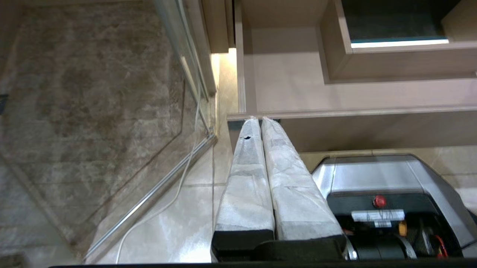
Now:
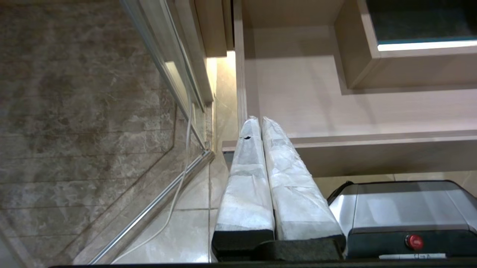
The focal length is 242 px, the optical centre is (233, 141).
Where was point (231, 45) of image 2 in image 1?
[233, 43]
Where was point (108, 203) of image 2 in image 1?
[126, 179]
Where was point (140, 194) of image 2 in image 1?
[153, 171]
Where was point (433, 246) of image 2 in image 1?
[394, 205]
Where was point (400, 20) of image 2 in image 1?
[378, 22]
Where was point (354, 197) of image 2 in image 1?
[332, 166]
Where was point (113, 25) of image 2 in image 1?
[126, 24]
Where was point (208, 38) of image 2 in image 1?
[213, 37]
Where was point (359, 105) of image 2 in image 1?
[338, 93]
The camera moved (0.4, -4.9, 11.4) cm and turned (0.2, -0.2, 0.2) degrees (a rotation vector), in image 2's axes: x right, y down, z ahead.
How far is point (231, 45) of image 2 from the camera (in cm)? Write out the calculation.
Match in image 1: (233, 43)
Lens distortion: small
With the camera's turn undone = (233, 43) rotated by (-0.2, 0.2, -0.2) degrees = (234, 44)
Shift in x = 234 - 231 = 3 px, too small to triangulate
Estimated depth ≈ 64.4 cm
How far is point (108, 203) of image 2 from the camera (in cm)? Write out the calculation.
Match in image 1: (126, 179)
Lens distortion: small
With the camera's turn undone = (126, 179) rotated by (-0.2, 0.2, -0.2) degrees = (127, 180)
Shift in y = 180 - 203 = -23 px
Pixels from centre = 180 - 141 = 39 px
Depth = (focal length · move down - pixels from centre · move ahead) / shift = (242 · (-4.9) - 39 · 11.4) / (-23) = (-1185.8 - 444.6) / (-23) = -1630.4 / (-23) = 70.9 cm
